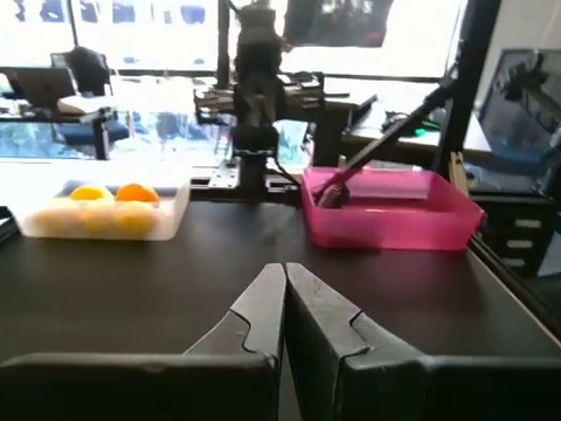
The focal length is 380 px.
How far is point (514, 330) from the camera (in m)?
0.422
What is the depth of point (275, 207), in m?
0.708
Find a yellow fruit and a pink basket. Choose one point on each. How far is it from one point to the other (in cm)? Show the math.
Yellow fruit: pixel (134, 216), depth ≈ 56.6 cm
Pink basket: pixel (436, 226), depth ≈ 54.9 cm
Gap in the image plane ≈ 44.4 cm
Depth gap = 56.6 − 54.9 = 1.7 cm
Distance = √(gap in the image plane² + depth gap²) = √(44.4² + 1.7²) = 44.4 cm
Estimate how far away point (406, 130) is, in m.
0.678
